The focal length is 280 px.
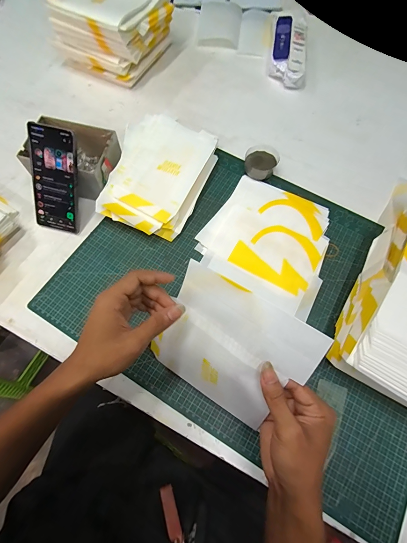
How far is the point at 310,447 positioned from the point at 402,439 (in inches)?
8.69

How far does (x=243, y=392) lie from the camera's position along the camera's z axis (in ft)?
1.067

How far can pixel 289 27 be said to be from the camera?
691mm

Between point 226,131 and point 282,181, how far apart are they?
17.5cm

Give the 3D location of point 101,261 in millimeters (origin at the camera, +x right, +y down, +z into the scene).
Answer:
(-173, -16, 478)

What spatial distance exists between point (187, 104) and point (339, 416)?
67.1 cm

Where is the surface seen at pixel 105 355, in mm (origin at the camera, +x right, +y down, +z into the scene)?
(-97, 84, 280)

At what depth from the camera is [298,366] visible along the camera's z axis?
293mm

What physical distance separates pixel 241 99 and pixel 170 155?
0.276m

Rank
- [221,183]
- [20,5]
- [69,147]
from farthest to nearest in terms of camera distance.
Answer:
[20,5] → [221,183] → [69,147]

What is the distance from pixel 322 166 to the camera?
574 millimetres

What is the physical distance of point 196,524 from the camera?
1.427 feet

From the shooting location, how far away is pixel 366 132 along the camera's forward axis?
62.2 centimetres

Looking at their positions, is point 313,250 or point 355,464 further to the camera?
point 313,250

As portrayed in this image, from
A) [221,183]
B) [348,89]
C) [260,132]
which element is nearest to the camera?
[221,183]

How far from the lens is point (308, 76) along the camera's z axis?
683 mm

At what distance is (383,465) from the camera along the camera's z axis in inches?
14.80

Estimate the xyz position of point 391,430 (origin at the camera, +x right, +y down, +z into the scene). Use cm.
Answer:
(26.2, 22.2, 39.2)

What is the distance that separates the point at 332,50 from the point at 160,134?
58.3 centimetres

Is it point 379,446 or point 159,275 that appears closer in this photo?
point 159,275

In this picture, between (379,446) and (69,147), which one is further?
(69,147)

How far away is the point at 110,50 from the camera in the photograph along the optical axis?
58.2 cm

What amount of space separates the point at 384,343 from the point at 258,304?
0.177 metres
